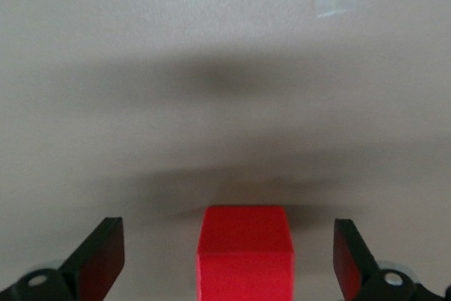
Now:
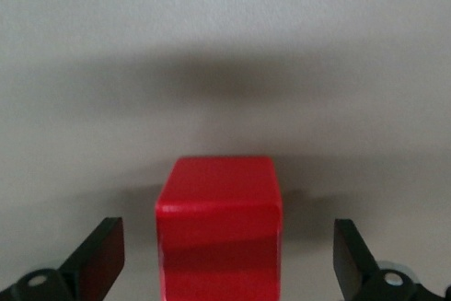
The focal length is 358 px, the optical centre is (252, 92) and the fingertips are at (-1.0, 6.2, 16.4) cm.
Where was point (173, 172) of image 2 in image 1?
[206, 220]
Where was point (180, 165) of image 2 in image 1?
[212, 212]
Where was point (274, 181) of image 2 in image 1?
[288, 233]
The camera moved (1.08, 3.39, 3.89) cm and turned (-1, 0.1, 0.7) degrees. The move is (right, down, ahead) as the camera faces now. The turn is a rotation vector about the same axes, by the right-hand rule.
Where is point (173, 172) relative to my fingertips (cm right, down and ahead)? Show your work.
Match in image 1: (206, 220)
Lens distortion: small
Without the rotation = (206, 220) rotated by (1, -0.1, -0.7) degrees = (207, 214)
Shift in y = 214 - 172 = 42 px
Pixels from centre = 214 - 92 = 122 px
Depth = (focal length · move down - pixels from centre · move ahead) / shift = (358 · 3.39 - 122 · 3.89) / 42 = (1213.62 - 474.58) / 42 = 739.04 / 42 = 17.6 cm
Right of the camera = (x - centre x) · depth / focal length = (173 - 252) · 17.6 / 358 = -3.9 cm
Down from the camera = (y - centre y) · depth / focal length = (172 - 92) · 17.6 / 358 = 3.9 cm
From the fingertips = (right, down, depth) - fingertips = (-3.9, 3.9, 17.6) - (-1.0, 6.2, 16.4) = (-2.9, -2.3, 1.2) cm
Would the fingertips close on that exact spot? no
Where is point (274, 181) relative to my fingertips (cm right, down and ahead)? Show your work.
Match in image 1: (288, 233)
Lens distortion: small
Without the rotation = (288, 233) rotated by (1, -0.1, -0.7) degrees = (289, 225)
Shift in y = 225 - 181 = 44 px
Pixels from centre = 225 - 92 = 133 px
Depth = (focal length · move down - pixels from centre · move ahead) / shift = (358 · 3.39 - 133 · 3.89) / 44 = (1213.62 - 517.37) / 44 = 696.25 / 44 = 15.8 cm
Right of the camera = (x - centre x) · depth / focal length = (274 - 252) · 15.8 / 358 = 1.0 cm
Down from the camera = (y - centre y) · depth / focal length = (181 - 92) · 15.8 / 358 = 3.9 cm
From the fingertips = (right, down, depth) - fingertips = (1.0, 3.9, 15.8) - (-1.0, 6.2, 16.4) = (2.0, -2.3, -0.6) cm
Would the fingertips close on that exact spot? no
